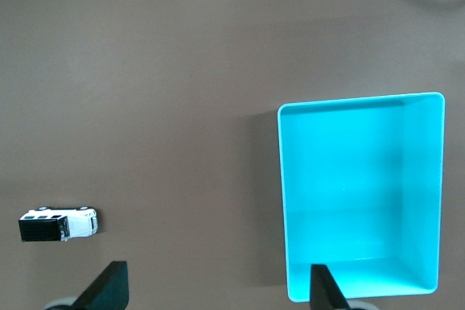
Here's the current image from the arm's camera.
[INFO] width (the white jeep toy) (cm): 6.0
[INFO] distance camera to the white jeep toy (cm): 54.9
